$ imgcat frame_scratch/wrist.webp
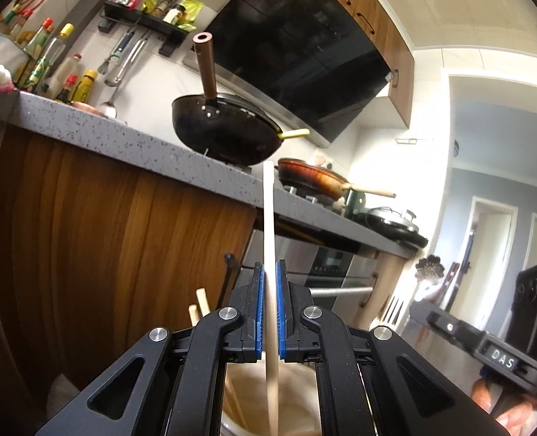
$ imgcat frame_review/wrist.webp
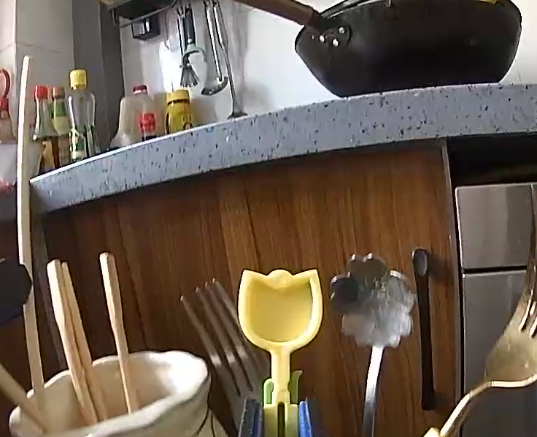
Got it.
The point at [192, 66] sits 100.7 centimeters from the camera.
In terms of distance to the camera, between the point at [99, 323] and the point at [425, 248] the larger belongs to the point at [99, 323].
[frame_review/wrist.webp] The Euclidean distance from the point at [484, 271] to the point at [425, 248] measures 5.9 centimeters.
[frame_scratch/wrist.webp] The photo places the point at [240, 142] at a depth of 55.0 centimeters.
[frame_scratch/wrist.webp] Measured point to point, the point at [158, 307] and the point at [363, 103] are 127.0 centimeters apart.
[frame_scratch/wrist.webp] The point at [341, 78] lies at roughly 91.4 centimeters from the camera.
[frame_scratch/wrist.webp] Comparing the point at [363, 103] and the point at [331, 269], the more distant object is the point at [363, 103].
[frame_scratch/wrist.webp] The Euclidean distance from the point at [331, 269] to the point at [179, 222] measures 43.8 centimeters.
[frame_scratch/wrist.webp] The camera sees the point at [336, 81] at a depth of 91.6 centimeters.
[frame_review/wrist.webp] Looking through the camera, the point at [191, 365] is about 17.4 centimeters away.
